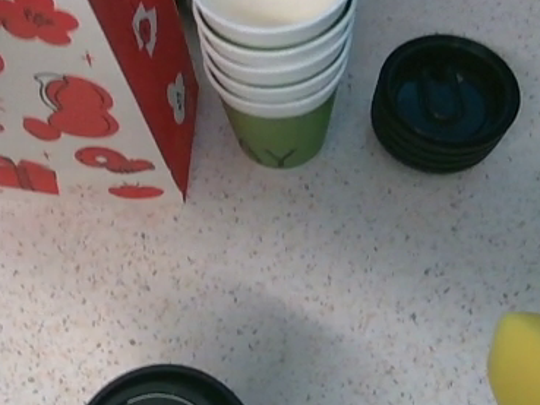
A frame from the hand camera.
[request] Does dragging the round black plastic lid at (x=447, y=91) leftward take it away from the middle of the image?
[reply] No
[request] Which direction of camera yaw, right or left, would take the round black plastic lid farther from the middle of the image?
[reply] Left
